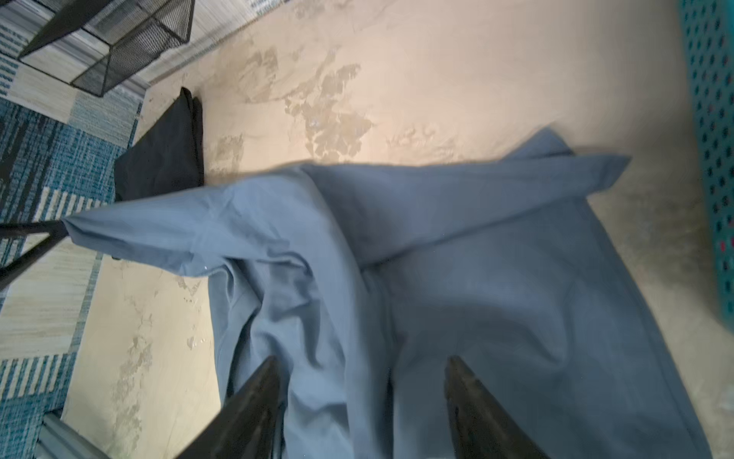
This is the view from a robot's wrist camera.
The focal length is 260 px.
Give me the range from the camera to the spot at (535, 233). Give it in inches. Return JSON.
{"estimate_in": 8.0}
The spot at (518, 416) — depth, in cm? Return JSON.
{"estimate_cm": 17.4}
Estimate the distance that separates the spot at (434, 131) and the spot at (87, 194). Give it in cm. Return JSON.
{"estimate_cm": 80.4}
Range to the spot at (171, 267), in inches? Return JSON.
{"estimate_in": 13.9}
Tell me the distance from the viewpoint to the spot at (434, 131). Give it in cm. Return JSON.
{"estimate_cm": 26.4}
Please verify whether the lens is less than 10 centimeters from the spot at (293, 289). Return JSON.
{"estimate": false}
